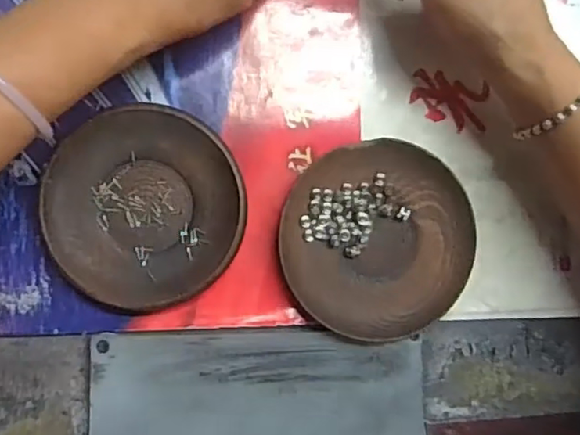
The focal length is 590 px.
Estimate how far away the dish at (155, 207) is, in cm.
34.1
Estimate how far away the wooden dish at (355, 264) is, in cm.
35.3
